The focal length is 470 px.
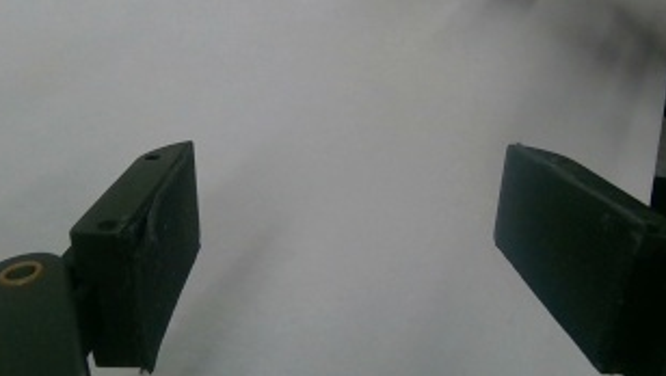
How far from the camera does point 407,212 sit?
0.20m

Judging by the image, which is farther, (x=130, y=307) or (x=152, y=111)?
(x=152, y=111)

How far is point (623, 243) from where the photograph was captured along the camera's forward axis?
7.5cm

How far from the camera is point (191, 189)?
0.326 ft

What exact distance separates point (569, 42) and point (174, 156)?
306 millimetres

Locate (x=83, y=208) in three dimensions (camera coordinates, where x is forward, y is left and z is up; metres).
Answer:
(0.148, 0.082, -0.007)

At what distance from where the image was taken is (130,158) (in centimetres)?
16.3

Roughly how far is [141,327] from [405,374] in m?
0.12

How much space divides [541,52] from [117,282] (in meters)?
0.30

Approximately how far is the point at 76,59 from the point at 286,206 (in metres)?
0.10

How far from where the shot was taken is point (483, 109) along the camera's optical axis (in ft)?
0.82

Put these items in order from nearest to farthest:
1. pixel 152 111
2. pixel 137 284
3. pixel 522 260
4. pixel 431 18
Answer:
1. pixel 137 284
2. pixel 522 260
3. pixel 152 111
4. pixel 431 18

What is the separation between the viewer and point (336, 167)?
19.5 cm

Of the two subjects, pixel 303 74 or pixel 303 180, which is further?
pixel 303 74

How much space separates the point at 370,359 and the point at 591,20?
0.997ft

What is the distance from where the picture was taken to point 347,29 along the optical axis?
24.0 centimetres

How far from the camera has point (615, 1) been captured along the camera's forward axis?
0.37m

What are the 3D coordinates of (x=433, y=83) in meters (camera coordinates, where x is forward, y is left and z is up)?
(0.244, -0.051, 0.054)

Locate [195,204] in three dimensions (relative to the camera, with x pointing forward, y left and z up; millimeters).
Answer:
(104, 31, -4)

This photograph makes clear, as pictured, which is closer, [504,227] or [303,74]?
[504,227]

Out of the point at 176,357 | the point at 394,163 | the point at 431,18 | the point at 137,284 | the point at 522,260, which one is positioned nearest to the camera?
the point at 137,284

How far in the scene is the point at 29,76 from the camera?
0.531 ft

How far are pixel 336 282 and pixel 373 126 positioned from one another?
77 millimetres
